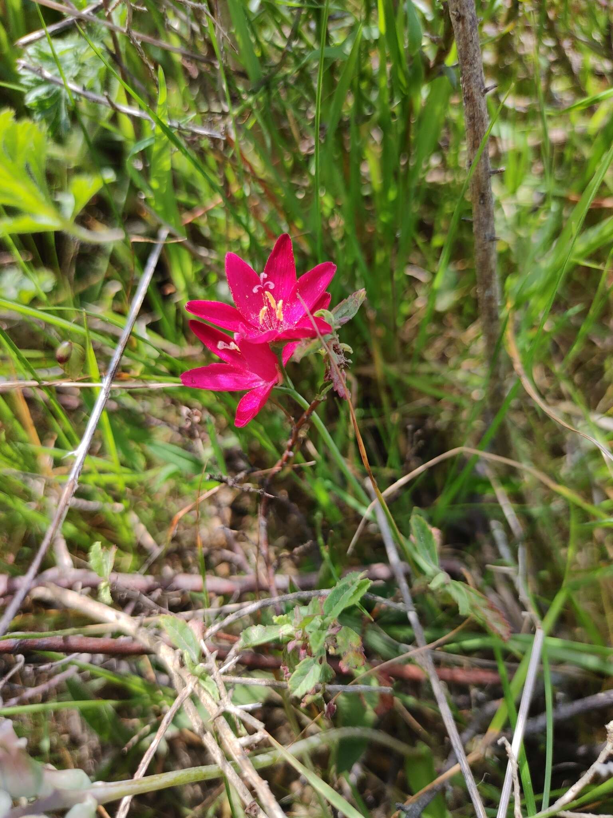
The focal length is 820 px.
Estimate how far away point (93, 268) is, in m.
0.39
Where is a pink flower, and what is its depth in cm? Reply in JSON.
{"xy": [270, 299], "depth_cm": 28.4}
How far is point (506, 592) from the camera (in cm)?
33.5
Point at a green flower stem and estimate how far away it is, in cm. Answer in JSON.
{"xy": [330, 446], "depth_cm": 27.7}
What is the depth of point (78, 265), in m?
0.40
